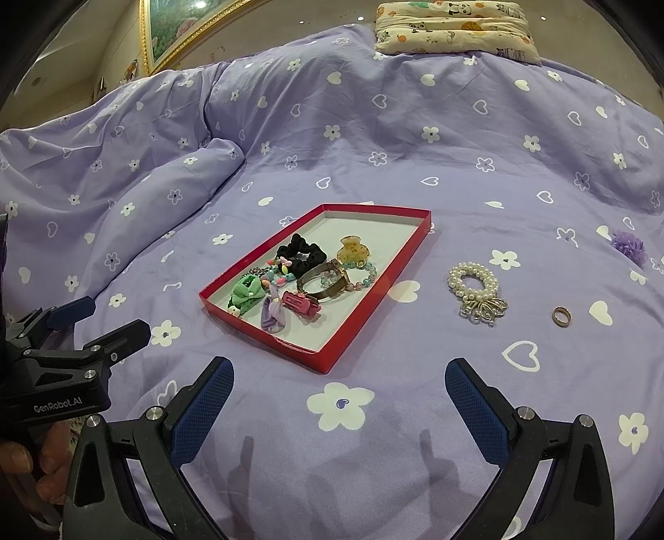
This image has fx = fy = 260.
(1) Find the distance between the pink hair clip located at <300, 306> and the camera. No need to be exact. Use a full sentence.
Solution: The depth at the pink hair clip located at <300, 306> is 27 centimetres.
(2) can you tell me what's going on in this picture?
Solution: a gripper's open jaws are over a purple sheet with flowers and hearts, where a red-rimmed tray holds hair accessories and jewelry, with a pearl piece, a ring and a purple puff lying outside it.
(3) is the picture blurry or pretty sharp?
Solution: pretty sharp overall
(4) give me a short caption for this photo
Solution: sorting hair accessories and jewelry on a bed
